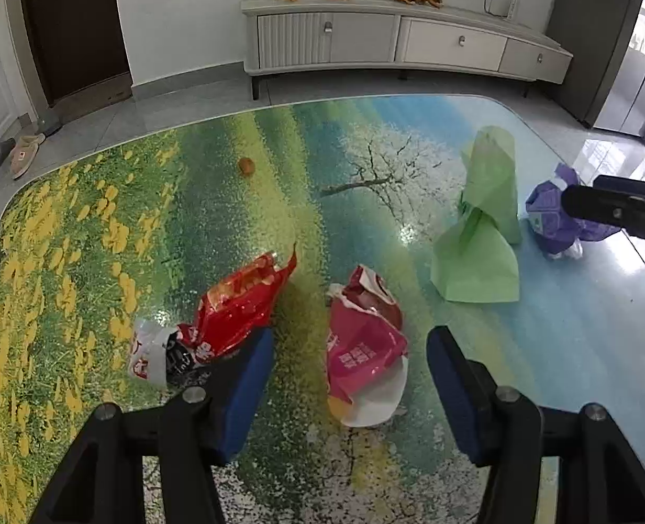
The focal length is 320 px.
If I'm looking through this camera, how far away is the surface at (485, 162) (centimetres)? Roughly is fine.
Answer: 15
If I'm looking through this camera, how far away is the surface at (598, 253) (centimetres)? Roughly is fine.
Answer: 18
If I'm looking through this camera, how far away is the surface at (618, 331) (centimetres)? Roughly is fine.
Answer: 14
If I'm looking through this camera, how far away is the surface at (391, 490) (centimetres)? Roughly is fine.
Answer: 11
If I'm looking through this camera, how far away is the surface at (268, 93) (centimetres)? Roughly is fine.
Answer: 126
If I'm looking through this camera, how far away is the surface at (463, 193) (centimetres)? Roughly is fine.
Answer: 16
